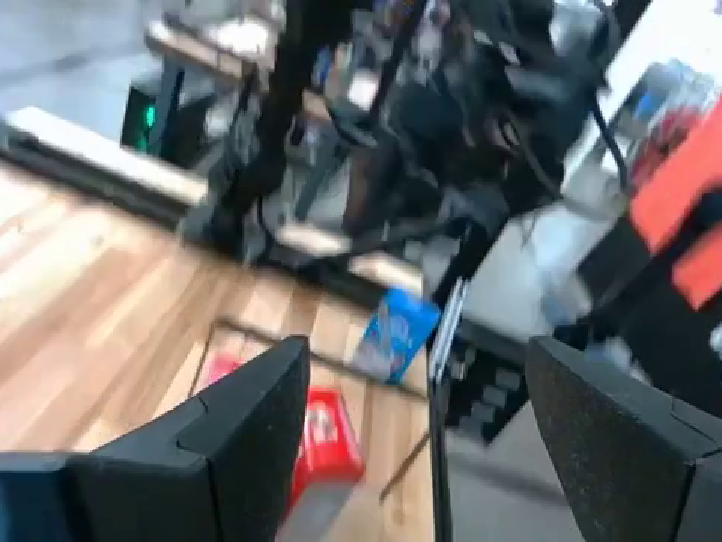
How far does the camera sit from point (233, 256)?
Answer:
It's about 0.8m away.
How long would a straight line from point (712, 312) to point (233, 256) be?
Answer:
Best guess: 2.7m.
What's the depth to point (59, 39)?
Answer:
Depth: 3.5m.
